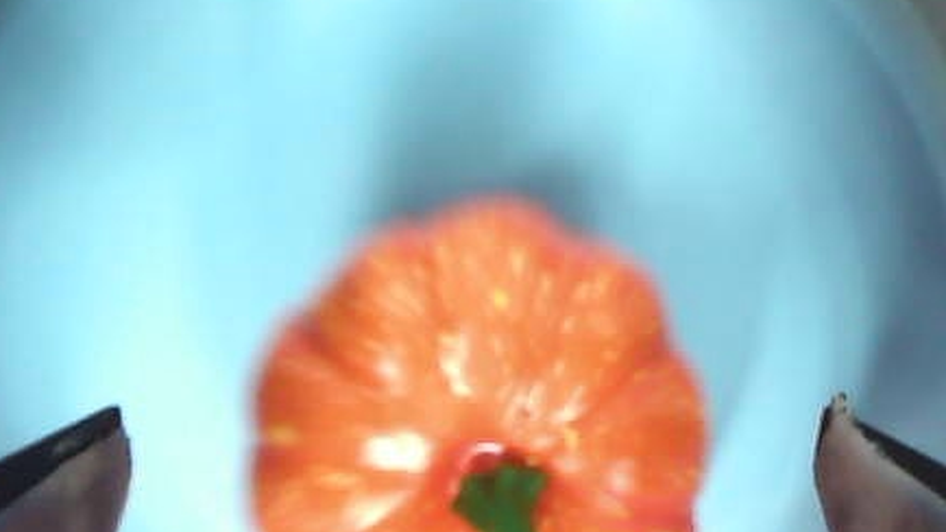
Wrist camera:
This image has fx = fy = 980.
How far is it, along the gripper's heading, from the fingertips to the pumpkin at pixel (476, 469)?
0.6 cm
